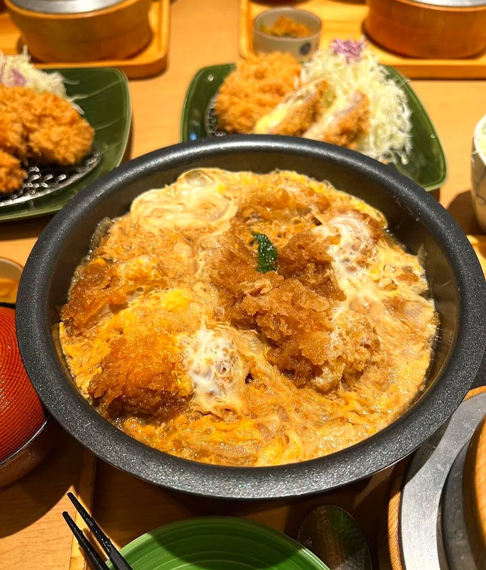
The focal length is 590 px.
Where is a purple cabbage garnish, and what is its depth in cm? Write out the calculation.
Pixel: (348, 48)
Edge pixels: (329, 47), (362, 50)
Apparent size = sqrt((362 - 329)^2 + (50 - 47)^2) = 33 px
Actual size: about 3.5 cm
Distance = focal length * actual size / apparent size = 590 * 3.5 / 33 = 62.6 cm
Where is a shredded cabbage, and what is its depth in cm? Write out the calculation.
Pixel: (377, 94)
Edge pixels: (324, 50), (409, 152)
Apparent size = sqrt((409 - 324)^2 + (152 - 50)^2) = 133 px
Actual size: about 13.5 cm
Distance = focal length * actual size / apparent size = 590 * 13.5 / 133 = 59.9 cm
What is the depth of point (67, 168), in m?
0.537
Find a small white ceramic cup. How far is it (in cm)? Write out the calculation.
Pixel: (287, 43)
Edge pixels: (253, 30), (320, 36)
Apparent size = sqrt((320 - 253)^2 + (36 - 30)^2) = 67 px
Actual size: about 7.5 cm
Distance = focal length * actual size / apparent size = 590 * 7.5 / 67 = 66.0 cm
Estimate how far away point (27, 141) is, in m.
0.529
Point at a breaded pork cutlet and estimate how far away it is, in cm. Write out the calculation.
Pixel: (254, 90)
Edge pixels: (218, 124), (292, 57)
Apparent size = sqrt((292 - 218)^2 + (124 - 57)^2) = 100 px
Actual size: about 9.9 cm
Distance = focal length * actual size / apparent size = 590 * 9.9 / 100 = 58.4 cm
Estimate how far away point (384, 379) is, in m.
0.364
